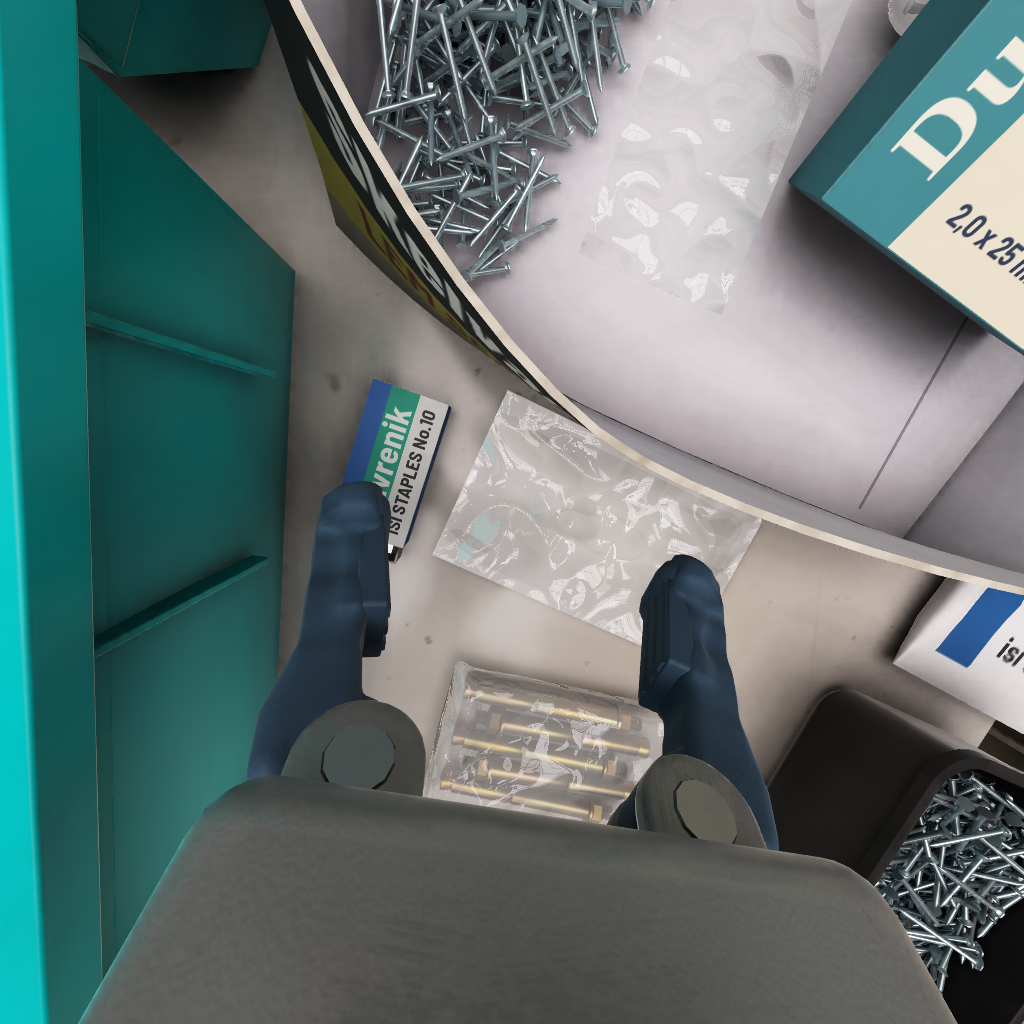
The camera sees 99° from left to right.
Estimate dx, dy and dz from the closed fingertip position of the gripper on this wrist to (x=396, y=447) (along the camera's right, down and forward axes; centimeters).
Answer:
(-4.5, -3.4, 3.7)

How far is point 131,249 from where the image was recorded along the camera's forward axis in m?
0.085

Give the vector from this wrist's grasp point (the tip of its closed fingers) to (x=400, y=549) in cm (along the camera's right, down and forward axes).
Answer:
(-4.7, 0.4, 4.7)

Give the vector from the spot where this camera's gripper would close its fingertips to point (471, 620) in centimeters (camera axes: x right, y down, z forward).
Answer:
(-2.0, 3.5, 6.2)

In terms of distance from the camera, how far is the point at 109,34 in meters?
0.102

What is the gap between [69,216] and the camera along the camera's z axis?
0.199 feet

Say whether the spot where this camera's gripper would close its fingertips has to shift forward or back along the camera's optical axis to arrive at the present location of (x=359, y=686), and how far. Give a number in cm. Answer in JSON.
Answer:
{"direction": "back", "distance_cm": 5.2}

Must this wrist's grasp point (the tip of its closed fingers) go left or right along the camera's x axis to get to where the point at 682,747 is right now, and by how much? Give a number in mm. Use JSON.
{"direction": "right", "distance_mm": 27}

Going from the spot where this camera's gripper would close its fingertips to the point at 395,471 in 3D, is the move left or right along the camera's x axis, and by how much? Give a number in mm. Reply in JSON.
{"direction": "left", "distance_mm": 46}

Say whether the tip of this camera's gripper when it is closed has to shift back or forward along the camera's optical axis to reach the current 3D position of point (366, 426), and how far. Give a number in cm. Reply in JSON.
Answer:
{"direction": "forward", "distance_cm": 3.5}

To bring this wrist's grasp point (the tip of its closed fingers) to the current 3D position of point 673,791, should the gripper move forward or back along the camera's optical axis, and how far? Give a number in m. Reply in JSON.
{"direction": "back", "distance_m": 0.057}

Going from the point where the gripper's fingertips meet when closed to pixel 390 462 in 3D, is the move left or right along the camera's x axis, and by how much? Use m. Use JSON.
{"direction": "left", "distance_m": 0.048}

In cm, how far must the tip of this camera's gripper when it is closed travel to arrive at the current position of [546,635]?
7.9

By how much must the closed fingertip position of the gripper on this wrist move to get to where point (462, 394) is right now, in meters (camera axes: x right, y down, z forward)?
(-0.022, -0.056, 0.048)

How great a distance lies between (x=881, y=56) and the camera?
0.157 metres

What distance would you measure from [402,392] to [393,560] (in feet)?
0.208

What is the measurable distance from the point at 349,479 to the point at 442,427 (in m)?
0.039

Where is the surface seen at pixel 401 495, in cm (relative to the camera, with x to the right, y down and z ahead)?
(-4.1, -0.6, 16.2)

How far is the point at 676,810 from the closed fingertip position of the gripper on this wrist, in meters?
0.071

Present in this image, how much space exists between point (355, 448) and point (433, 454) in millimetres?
28
